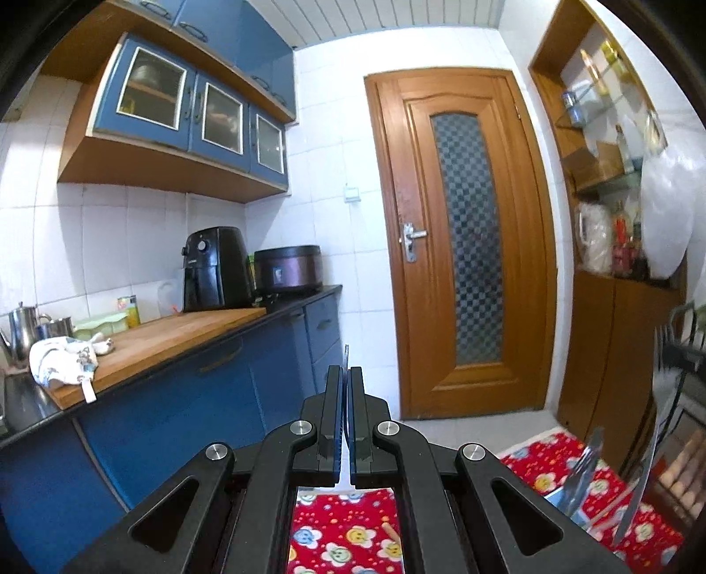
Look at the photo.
Would you say pixel x=331, y=509 sits under 48 centimeters away from the camera? (yes/no) Yes.
Would you say pixel x=293, y=392 sits under 150 centimeters away from the camera? (yes/no) Yes.
Would you say pixel x=279, y=306 sits under 180 centimeters away from the camera? (yes/no) Yes.
Would you say pixel x=257, y=238 sits under 300 centimeters away from the camera? (yes/no) Yes.
Would you say pixel x=351, y=260 sits under 90 centimeters away from the camera? (yes/no) No.
Would you say pixel x=428, y=239 sits under 70 centimeters away from the camera? (yes/no) No.
